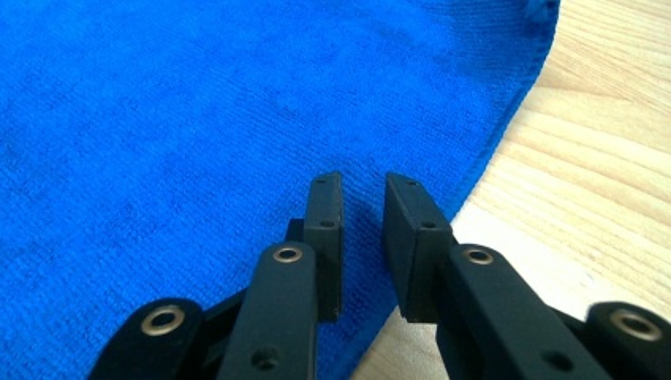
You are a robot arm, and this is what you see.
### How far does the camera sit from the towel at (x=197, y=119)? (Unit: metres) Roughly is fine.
0.14

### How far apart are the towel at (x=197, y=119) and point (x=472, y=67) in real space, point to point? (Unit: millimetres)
119

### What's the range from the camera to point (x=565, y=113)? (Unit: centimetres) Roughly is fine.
14

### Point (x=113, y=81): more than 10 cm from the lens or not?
yes

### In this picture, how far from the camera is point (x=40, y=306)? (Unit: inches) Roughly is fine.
4

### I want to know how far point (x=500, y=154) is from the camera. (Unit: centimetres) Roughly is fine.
13

